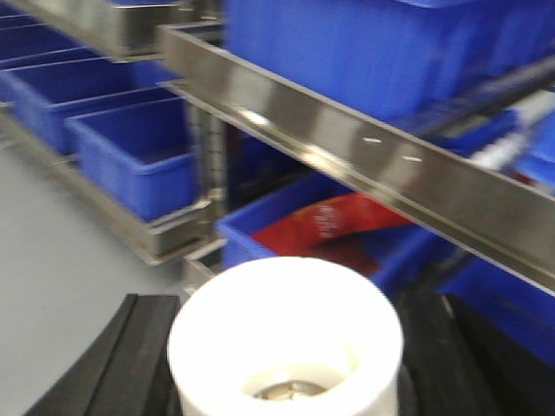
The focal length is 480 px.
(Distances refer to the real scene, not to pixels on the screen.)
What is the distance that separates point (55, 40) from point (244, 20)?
1453 mm

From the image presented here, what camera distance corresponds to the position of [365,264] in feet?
3.855

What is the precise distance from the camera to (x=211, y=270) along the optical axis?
3.662 feet

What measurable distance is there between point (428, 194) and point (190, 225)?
0.759 metres

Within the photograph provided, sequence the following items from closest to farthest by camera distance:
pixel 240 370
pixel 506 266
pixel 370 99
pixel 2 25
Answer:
pixel 240 370 < pixel 506 266 < pixel 370 99 < pixel 2 25

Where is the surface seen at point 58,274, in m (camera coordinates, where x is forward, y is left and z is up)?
(1.629, 0.722, -0.220)

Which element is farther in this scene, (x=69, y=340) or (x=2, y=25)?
(x=2, y=25)

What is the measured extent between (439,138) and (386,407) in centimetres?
56.0

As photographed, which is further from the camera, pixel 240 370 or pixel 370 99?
pixel 370 99

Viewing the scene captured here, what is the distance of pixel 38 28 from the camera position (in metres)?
1.834

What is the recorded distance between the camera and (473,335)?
96mm

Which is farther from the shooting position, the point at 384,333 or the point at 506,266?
the point at 506,266

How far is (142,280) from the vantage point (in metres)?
1.608

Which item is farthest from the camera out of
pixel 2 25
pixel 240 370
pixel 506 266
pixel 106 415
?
pixel 2 25

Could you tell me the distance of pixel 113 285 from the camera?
5.246 feet

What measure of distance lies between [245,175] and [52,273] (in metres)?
0.855

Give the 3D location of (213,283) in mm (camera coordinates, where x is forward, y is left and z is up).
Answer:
(111, 15, -17)

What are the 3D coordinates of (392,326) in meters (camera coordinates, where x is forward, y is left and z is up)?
(0.100, -0.024, -0.024)

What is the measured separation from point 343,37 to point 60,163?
3.410 feet

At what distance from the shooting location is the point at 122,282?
161.2cm

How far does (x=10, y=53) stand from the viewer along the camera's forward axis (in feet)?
5.857

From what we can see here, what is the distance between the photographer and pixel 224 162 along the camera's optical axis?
1.073 meters

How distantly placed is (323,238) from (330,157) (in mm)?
554
